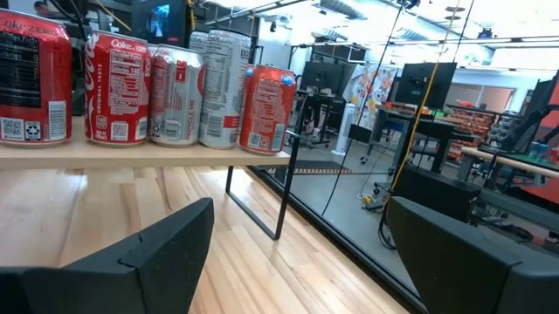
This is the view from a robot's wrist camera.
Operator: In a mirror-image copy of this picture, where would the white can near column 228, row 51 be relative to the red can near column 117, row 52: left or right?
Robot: left
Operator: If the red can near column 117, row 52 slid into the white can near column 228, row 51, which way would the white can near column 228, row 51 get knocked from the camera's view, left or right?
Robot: right
